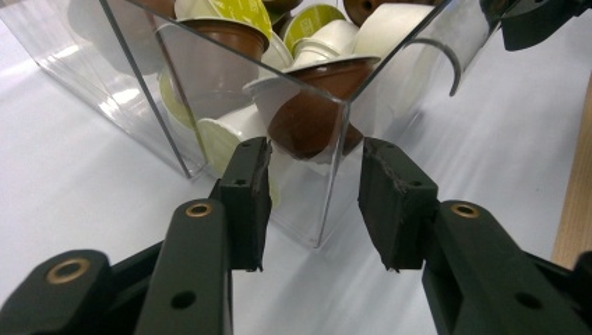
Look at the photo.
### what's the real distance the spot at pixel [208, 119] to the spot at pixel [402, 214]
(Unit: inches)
3.2 inches.

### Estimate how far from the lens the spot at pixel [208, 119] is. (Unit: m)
0.118 meters.

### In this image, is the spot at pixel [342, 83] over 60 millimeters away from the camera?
Yes.

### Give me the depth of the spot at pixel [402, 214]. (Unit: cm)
7.4 centimeters.

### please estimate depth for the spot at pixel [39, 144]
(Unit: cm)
20.1 centimeters.

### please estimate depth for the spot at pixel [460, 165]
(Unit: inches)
7.5 inches.

